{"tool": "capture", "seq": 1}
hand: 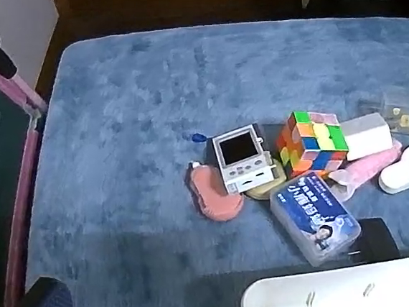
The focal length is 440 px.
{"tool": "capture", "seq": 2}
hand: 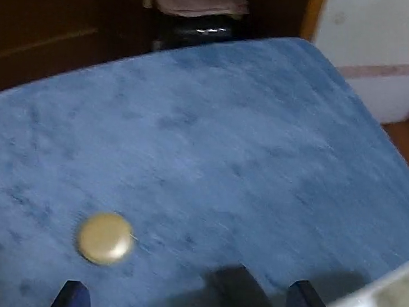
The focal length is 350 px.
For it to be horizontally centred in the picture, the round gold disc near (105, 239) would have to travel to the right.
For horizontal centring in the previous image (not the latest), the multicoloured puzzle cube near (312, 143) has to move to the left.
